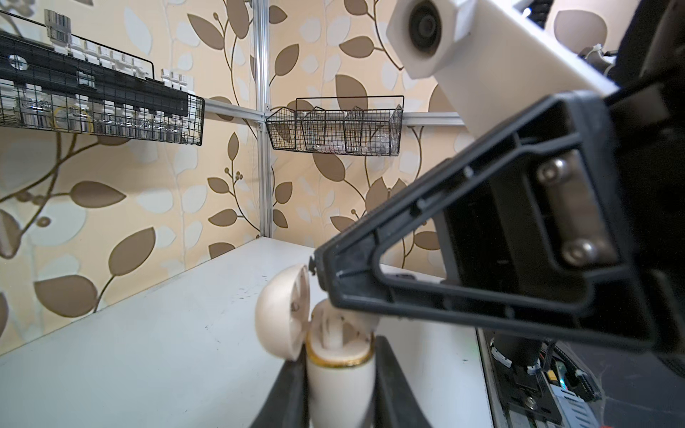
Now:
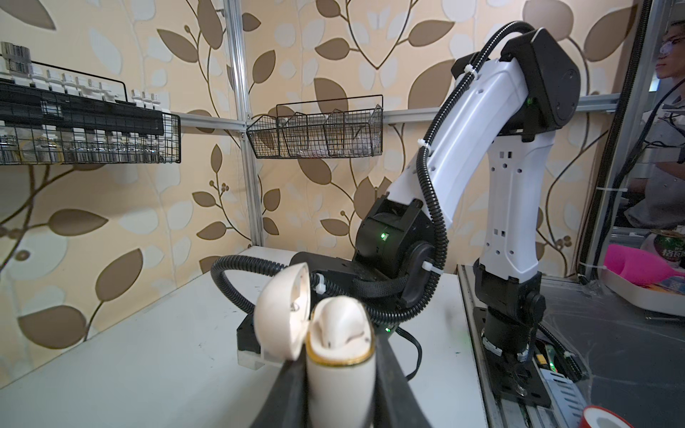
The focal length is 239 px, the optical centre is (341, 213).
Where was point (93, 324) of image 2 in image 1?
[104, 296]
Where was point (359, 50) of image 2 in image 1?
[384, 50]
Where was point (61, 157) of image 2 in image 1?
[90, 128]
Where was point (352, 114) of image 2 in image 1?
[371, 113]
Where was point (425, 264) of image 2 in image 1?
moved
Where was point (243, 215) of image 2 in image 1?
[254, 205]
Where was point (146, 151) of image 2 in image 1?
[170, 130]
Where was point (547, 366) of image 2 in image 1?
[557, 383]
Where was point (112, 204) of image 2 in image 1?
[131, 181]
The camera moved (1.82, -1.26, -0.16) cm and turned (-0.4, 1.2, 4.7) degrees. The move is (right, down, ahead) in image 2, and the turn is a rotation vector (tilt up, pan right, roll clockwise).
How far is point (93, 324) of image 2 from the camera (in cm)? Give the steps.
Same point in image 1: (104, 296)
Lens distortion: small, but non-square pixels can throw off triangulation
Depth by eye ≈ 49.4 cm
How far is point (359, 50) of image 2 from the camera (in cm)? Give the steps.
Same point in image 1: (384, 50)
Lens distortion: small, but non-square pixels can throw off triangulation
Depth by eye ≈ 67.5 cm
